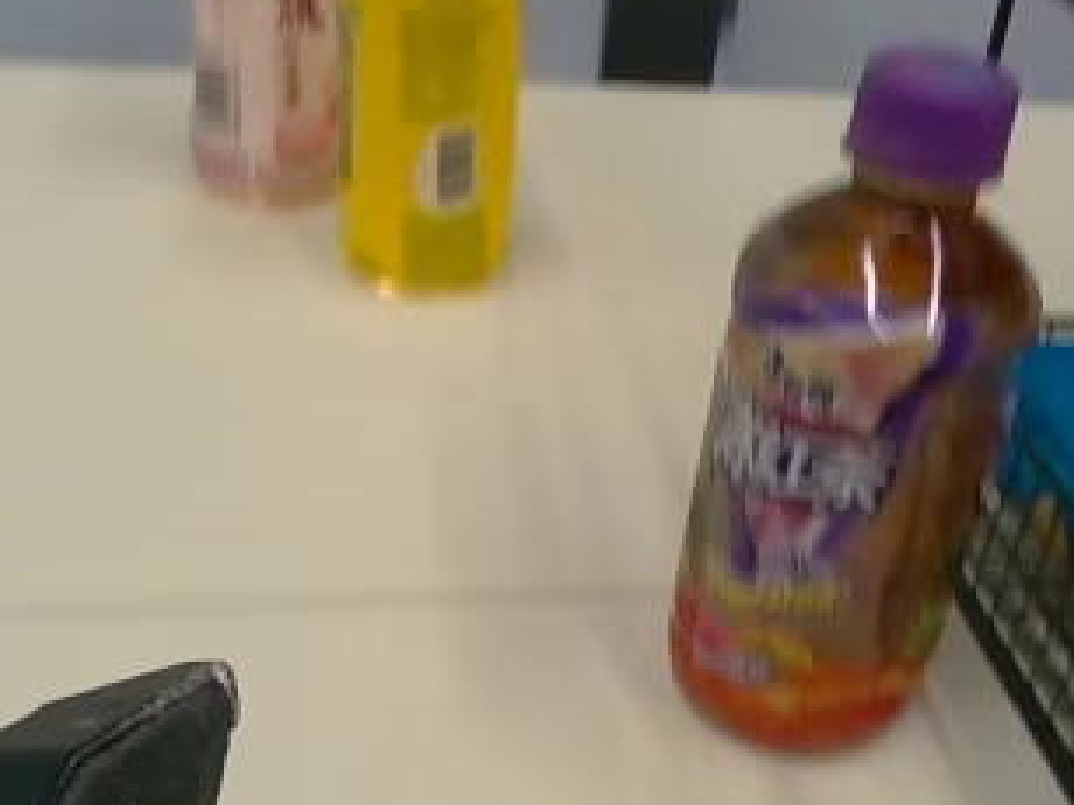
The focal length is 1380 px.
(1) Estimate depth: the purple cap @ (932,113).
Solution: Depth: 24.6 centimetres.
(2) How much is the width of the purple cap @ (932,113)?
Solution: About 2.8 centimetres, judging by the image.
